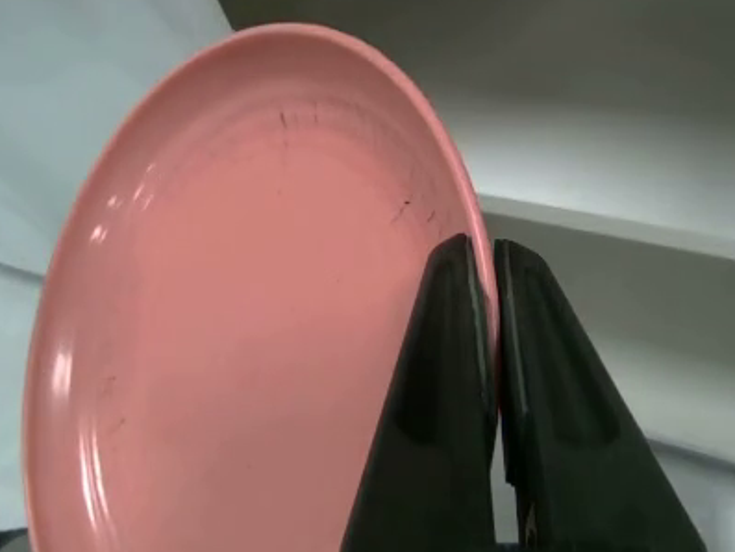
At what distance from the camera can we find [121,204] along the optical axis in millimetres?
230

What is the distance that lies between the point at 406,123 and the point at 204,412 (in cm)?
11.7

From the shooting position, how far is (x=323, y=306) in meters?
0.18

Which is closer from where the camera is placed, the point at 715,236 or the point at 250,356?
the point at 250,356

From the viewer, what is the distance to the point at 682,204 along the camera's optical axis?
0.978 feet

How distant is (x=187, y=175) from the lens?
216mm

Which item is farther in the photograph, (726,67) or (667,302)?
(667,302)

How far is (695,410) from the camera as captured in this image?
1.623 feet

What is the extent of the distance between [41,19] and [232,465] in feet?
0.83

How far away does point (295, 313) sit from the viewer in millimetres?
186

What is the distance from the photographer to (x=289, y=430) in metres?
0.18

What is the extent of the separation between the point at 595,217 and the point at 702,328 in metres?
0.30

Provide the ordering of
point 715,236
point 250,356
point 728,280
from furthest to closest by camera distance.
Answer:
1. point 728,280
2. point 715,236
3. point 250,356

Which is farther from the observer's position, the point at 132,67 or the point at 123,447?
the point at 132,67

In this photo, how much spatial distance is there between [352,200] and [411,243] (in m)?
0.03

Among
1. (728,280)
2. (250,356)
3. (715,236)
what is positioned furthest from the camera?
(728,280)

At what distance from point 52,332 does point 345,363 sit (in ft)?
0.40

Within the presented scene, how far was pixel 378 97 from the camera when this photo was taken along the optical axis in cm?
16.0

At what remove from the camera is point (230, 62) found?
7.53 inches

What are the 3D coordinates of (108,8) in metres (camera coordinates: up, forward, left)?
(0.124, 0.295, 0.118)

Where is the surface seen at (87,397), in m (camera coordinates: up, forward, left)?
(-0.044, 0.231, 0.099)

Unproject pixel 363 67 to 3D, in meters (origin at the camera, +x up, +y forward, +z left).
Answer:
(0.054, 0.158, 0.000)

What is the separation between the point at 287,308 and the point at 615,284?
0.48 meters
